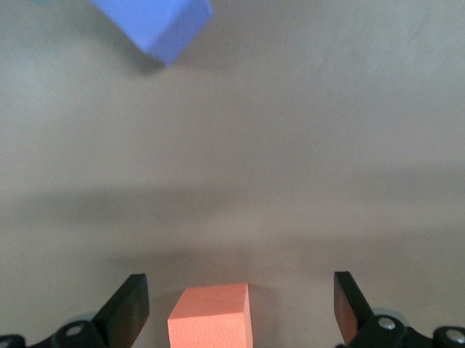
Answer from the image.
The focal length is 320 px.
Suppose the blue block located at [157, 2] is slid to the right in the camera's view while the gripper stays still. Relative to the gripper, is the blue block located at [157, 2] moving toward it or away from it?
Answer: toward it
Going by the picture, should the blue block located at [157, 2] be shifted right or left to make it more off-centre?
Answer: left
If you convert top-origin pixel y to y-up coordinates using y' = height - y, which has the larger y', the orange block located at [209, 319] or the blue block located at [157, 2]?
Answer: the blue block
